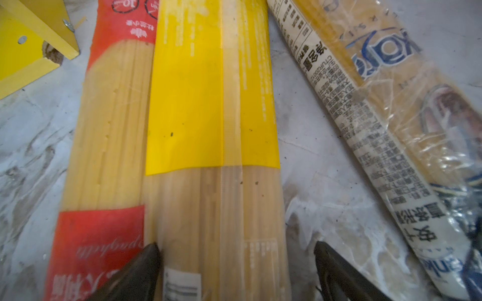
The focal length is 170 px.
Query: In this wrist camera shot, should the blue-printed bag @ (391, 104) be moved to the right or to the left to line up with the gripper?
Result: Left
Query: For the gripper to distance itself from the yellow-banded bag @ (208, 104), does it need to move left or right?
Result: Right
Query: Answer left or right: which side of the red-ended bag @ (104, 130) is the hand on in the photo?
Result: Right
